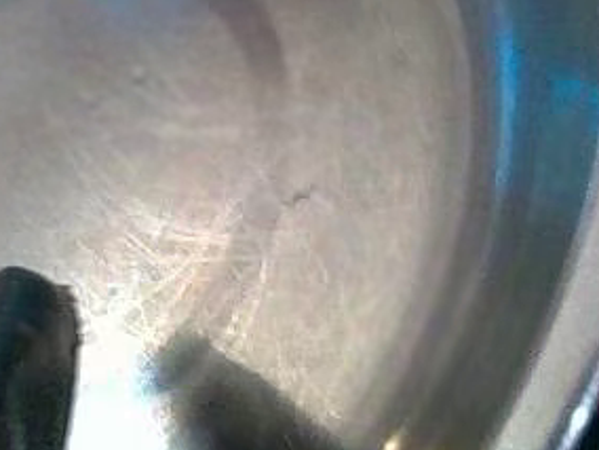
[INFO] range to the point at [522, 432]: 0.068 m
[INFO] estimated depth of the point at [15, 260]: 0.133 m
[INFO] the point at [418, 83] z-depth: 0.113 m
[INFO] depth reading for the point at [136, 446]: 0.112 m
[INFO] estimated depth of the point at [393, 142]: 0.113 m
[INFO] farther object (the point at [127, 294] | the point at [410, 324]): the point at [127, 294]
